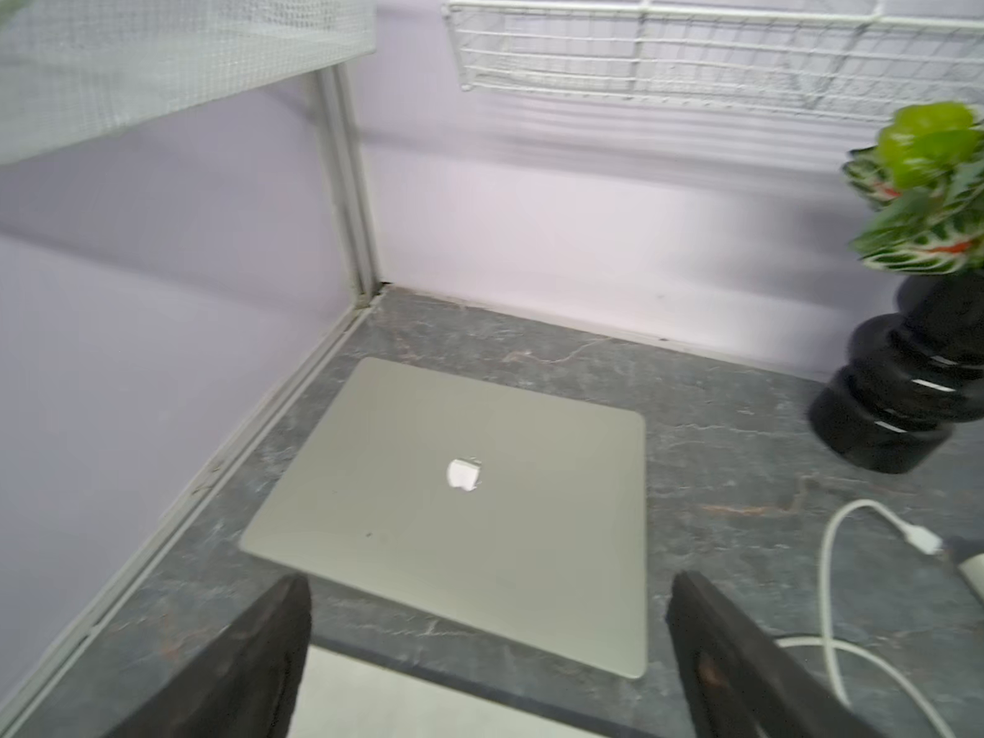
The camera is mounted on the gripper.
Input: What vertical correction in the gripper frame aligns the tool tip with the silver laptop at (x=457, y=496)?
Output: down: 16.7 centimetres
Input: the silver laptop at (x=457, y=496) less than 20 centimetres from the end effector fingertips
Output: no
